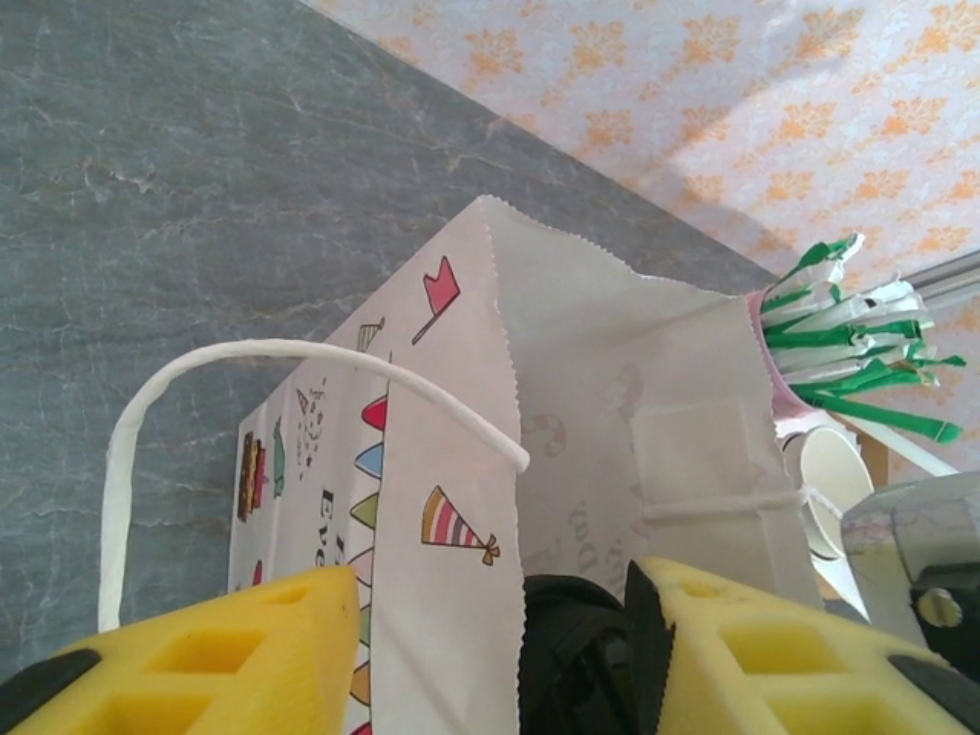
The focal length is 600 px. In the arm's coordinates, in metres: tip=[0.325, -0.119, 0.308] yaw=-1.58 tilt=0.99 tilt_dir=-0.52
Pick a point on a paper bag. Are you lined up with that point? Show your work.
Paper bag: at (634, 375)
Going straight down, the gripper lands at: (169, 597)
Error right in the picture ≈ 0.112 m
Error up in the picture ≈ 0.078 m
Picture right, in the arm's axes = (cos(yaw), sin(yaw)) = (cos(-1.58), sin(-1.58)) = (-0.009, -1.000)
Picture up, in the arm's axes = (-sin(yaw), cos(yaw)) = (1.000, -0.009)
Move = error right × picture right + error up × picture up = 0.112 × (-0.009, -1.000) + 0.078 × (1.000, -0.009) = (0.077, -0.113) m
Goal = tip + move = (0.325, -0.119) + (0.077, -0.113) = (0.402, -0.232) m
Length of the move = √(0.077² + (-0.113)²) = 0.137 m
Lined up (within 0.02 m)? 0.137 ≥ 0.02, so no
